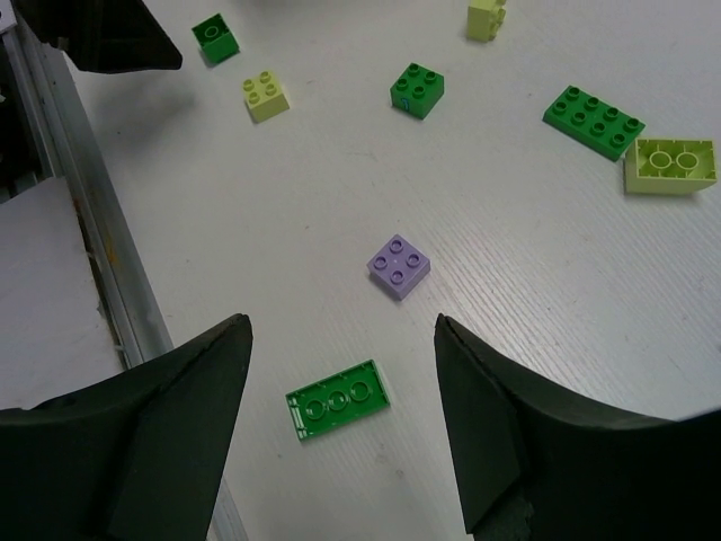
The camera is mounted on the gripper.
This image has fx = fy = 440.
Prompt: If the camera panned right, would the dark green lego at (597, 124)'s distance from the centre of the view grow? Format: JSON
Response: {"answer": "no"}

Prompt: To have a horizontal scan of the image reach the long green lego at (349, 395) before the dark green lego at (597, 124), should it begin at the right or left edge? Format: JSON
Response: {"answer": "left"}

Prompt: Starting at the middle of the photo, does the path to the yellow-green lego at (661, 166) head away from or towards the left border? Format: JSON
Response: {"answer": "away from"}

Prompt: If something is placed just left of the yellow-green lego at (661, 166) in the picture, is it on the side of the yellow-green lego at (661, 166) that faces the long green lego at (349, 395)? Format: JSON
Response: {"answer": "yes"}

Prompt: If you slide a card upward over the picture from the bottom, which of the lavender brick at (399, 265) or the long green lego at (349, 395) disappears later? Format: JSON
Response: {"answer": "the lavender brick"}

